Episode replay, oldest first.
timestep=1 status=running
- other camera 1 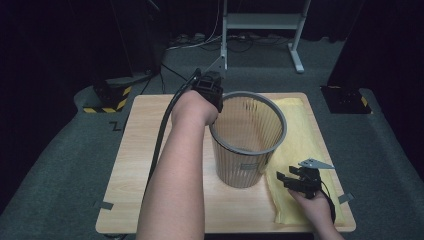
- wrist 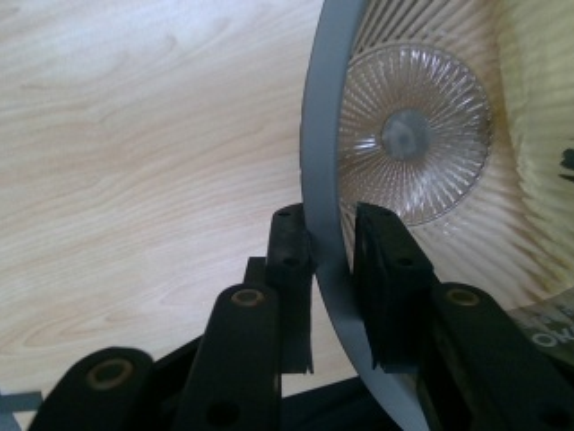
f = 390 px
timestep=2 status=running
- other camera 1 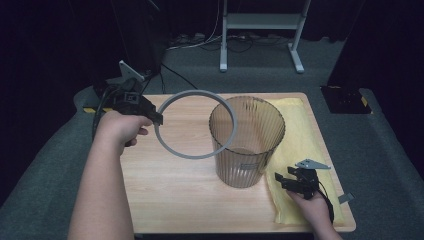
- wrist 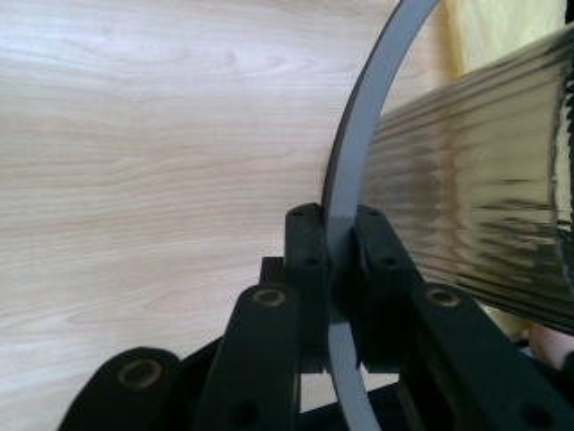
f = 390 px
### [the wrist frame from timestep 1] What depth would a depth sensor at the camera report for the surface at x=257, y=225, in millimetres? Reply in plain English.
It's about 370 mm away.

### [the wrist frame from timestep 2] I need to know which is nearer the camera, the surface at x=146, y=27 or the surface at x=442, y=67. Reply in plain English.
Pretty sure it's the surface at x=146, y=27.

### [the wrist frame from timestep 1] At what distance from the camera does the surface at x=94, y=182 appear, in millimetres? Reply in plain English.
Roughly 361 mm from the viewpoint.

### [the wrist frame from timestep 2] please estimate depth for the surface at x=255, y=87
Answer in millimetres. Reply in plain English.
Looks like 380 mm.

